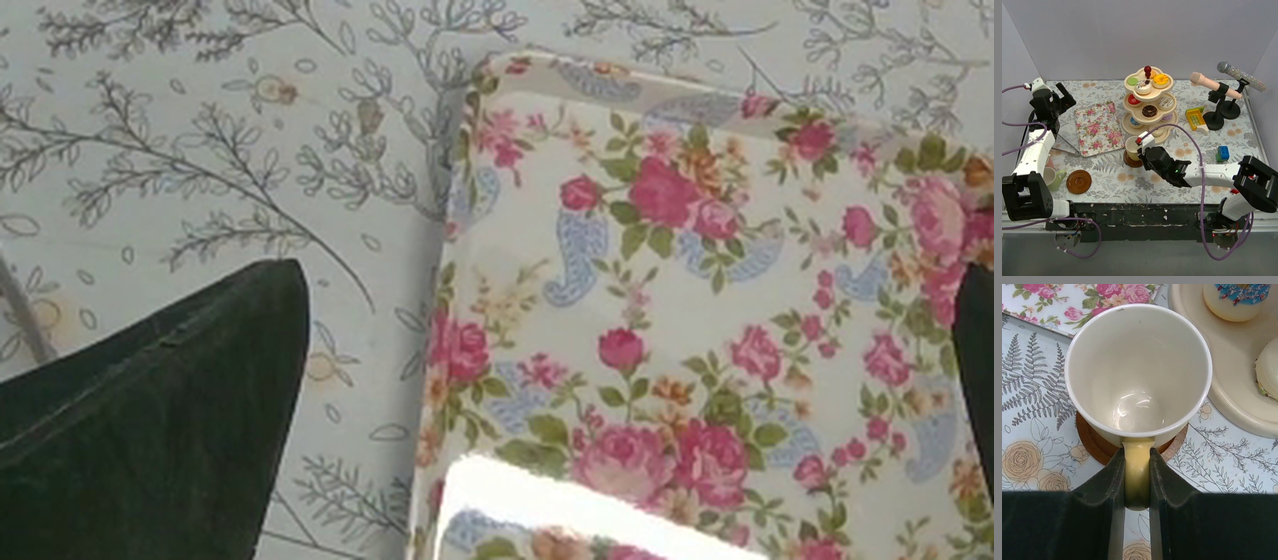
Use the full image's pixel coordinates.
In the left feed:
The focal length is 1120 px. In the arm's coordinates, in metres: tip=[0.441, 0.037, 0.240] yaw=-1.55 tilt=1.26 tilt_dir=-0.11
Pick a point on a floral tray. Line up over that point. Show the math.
Floral tray: pixel (704, 522)
Where the gripper would land: (368, 449)
Gap right in the image: about 0.110 m
Gap up in the image: about -0.018 m
Image right, in the arm's axes = (cos(yaw), sin(yaw)) = (cos(-1.55), sin(-1.55)) = (0.021, -1.000)
Image up, in the arm's axes = (-sin(yaw), cos(yaw)) = (1.000, 0.021)
Move = gap right * image right + gap up * image up = 0.110 * (0.021, -1.000) + (-0.018) * (1.000, 0.021) = (-0.016, -0.110) m
New position = tip + move = (0.441, 0.037) + (-0.016, -0.110) = (0.425, -0.073) m
Distance to move = sqrt((-0.016)^2 + (-0.110)^2) = 0.111 m
Lined up before the move (within 0.02 m)? 0.111 >= 0.02, so no
